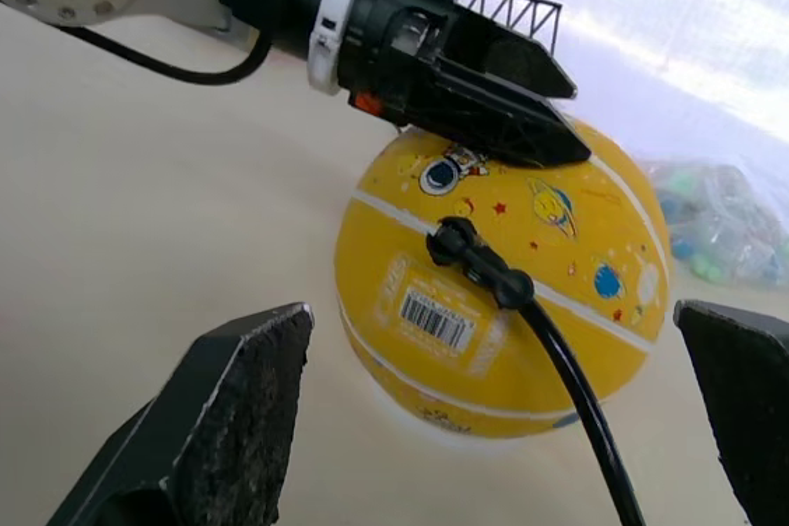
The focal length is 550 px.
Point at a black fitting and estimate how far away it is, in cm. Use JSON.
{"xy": [455, 246], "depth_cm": 19.7}
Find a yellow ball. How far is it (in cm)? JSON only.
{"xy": [455, 358], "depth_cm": 22.9}
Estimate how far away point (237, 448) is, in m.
0.070
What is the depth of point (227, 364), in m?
0.069
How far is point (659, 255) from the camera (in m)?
0.245
